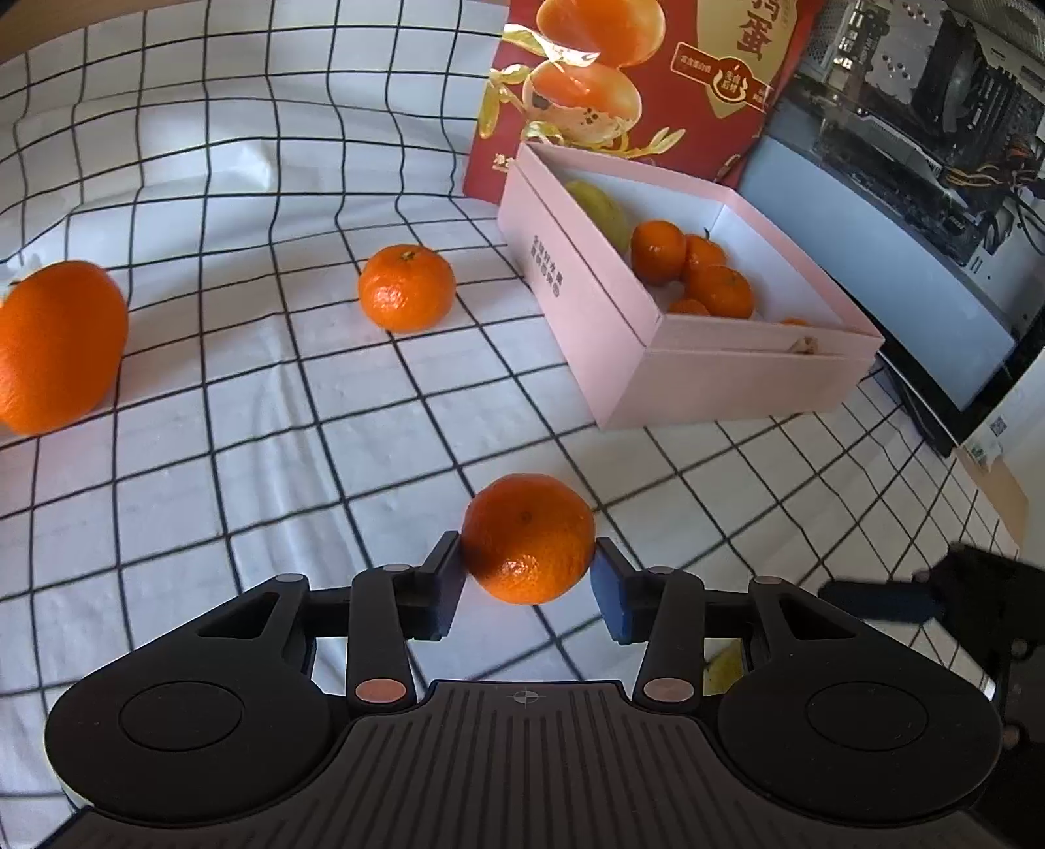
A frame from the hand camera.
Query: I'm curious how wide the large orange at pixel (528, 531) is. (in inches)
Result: 1.5 in
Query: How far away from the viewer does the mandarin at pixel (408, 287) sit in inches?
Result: 8.3 in
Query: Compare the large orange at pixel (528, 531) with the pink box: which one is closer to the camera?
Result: the large orange
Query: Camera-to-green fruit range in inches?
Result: 10.7 in
